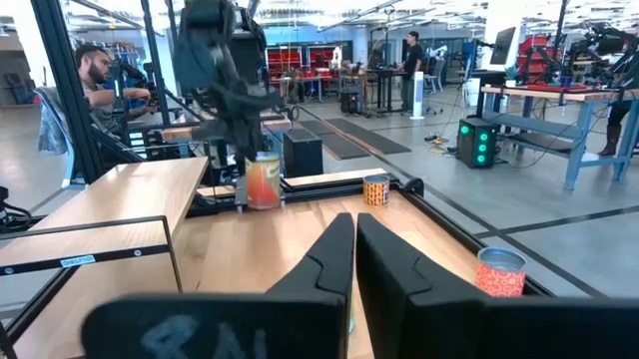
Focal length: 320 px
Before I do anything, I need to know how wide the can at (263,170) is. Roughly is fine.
Somewhere near 3 in.
